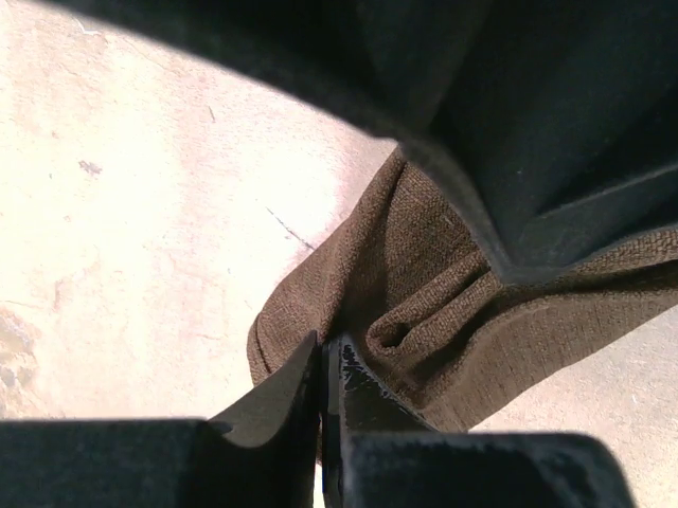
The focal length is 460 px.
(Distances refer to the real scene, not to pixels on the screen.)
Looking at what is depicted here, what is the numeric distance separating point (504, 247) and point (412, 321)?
0.208 ft

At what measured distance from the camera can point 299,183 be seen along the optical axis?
0.557 feet

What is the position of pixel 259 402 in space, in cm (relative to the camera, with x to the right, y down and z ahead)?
(-1.5, 2.9, 8.8)

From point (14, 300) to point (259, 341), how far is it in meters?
0.148

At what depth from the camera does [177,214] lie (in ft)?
0.617

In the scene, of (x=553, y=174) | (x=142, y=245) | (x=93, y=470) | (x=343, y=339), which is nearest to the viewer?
(x=93, y=470)

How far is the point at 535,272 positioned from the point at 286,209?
106 mm

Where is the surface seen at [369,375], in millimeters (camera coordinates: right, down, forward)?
(7, 28, 105)

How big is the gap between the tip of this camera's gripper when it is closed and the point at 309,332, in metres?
0.007

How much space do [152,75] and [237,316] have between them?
0.329 ft

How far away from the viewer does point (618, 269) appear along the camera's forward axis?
0.403 feet

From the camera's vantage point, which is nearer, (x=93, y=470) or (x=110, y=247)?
(x=93, y=470)

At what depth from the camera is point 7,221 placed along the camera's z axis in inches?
8.42

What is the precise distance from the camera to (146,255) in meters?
0.199

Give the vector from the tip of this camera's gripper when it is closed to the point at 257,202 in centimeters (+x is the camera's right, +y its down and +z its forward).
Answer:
(-2.8, -4.6, 2.9)

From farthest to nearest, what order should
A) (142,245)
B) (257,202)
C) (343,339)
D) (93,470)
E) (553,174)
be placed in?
1. (142,245)
2. (257,202)
3. (343,339)
4. (553,174)
5. (93,470)

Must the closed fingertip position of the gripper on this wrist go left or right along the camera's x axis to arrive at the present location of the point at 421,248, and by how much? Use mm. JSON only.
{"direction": "right", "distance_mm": 27}

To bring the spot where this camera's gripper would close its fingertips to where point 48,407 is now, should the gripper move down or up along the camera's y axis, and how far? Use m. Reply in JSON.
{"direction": "down", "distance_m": 0.057}

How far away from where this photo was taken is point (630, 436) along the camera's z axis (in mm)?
166

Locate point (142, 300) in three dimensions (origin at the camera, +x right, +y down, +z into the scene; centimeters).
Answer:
(-8.8, 2.1, 20.7)

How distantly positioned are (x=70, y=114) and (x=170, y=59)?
0.052 m

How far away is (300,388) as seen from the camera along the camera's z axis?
0.095 m

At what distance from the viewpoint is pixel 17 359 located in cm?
24.2

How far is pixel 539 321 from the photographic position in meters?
0.132

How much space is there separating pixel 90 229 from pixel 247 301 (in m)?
0.077

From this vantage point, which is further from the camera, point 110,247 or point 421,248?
point 110,247

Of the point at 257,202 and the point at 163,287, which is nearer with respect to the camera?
the point at 257,202
